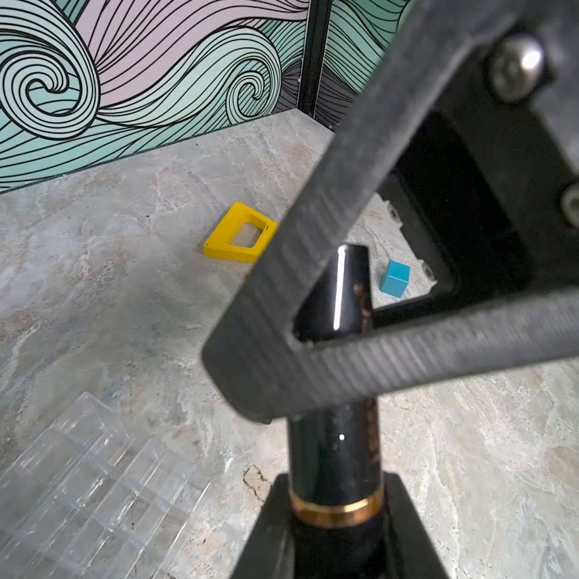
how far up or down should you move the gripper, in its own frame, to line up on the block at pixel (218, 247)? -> Down 5.8 centimetres
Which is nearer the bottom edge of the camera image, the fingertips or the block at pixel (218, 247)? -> The fingertips
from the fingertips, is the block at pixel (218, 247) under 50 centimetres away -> Yes
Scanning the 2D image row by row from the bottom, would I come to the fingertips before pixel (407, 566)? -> No
